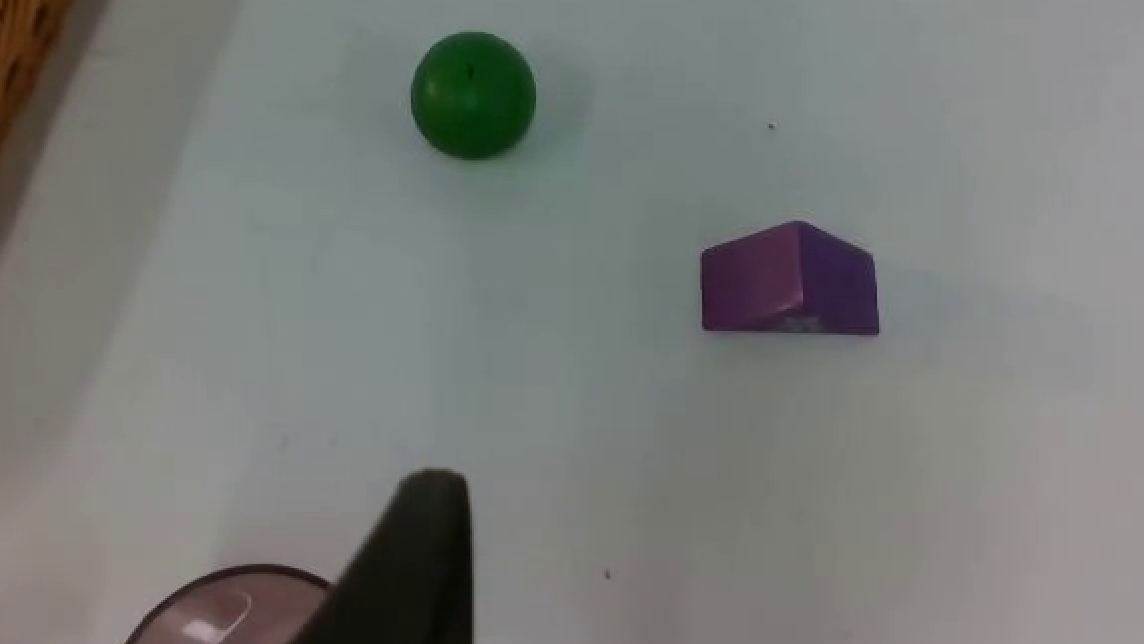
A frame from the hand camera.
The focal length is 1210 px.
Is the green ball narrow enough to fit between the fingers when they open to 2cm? nope
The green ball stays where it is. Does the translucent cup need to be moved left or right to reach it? right
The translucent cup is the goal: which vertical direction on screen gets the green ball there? down
